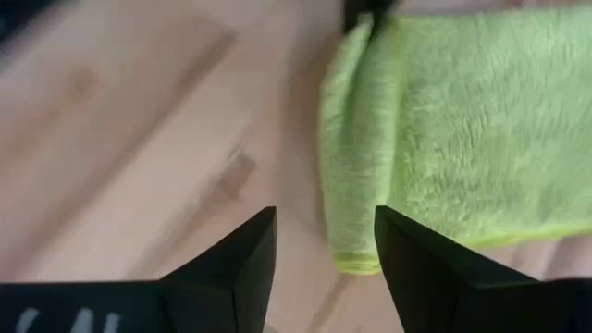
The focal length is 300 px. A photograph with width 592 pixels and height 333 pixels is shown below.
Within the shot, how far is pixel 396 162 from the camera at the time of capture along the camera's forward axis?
0.540ft

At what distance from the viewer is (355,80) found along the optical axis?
0.168 m

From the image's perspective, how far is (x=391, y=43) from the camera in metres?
0.169

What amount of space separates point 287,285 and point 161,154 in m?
0.095

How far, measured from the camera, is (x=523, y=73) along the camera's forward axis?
0.175 metres

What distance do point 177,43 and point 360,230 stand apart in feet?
0.494

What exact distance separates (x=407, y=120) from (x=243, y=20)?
0.379 feet

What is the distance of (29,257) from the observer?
143 mm

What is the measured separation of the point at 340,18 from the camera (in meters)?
0.189

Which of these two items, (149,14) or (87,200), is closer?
(87,200)

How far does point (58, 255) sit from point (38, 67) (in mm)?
107

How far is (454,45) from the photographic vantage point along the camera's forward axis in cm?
17.2

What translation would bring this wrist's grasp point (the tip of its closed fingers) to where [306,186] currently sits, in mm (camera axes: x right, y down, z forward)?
(-6, -9, 52)

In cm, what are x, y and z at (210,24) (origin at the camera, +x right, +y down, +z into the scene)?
(-5.3, -8.7, 18.1)

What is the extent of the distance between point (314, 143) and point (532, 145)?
0.127 metres

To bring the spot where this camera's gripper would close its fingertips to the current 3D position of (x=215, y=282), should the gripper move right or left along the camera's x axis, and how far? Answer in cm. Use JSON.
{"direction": "left", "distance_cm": 2.6}

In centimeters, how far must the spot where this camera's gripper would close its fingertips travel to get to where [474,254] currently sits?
5.1

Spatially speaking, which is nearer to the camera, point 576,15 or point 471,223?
point 471,223

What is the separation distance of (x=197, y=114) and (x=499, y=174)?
0.172m

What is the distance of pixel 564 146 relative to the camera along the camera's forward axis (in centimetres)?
17.3

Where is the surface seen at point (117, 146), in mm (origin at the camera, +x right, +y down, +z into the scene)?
(-96, -11, 159)

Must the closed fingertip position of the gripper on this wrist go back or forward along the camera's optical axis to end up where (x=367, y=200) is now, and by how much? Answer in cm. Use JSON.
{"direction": "forward", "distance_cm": 4.6}

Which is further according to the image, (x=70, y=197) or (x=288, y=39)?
(x=288, y=39)

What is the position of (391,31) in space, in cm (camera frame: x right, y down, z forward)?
(5.4, -7.8, 17.1)

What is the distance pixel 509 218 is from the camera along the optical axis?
0.530ft
